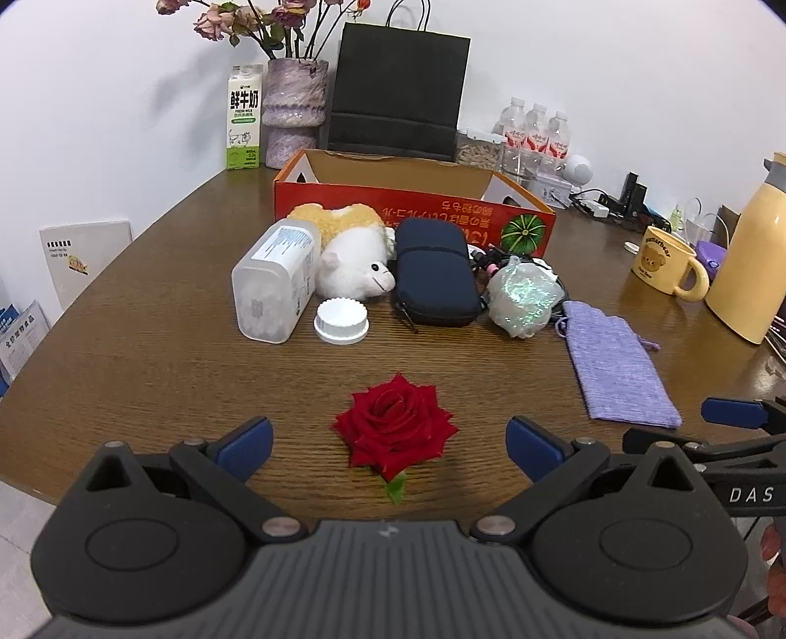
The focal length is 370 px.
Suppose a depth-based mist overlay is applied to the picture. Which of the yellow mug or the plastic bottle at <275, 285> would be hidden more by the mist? the yellow mug
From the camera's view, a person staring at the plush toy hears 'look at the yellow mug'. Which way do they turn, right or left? right
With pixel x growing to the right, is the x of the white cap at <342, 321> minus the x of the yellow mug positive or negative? negative
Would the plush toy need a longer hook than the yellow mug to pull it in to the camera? no
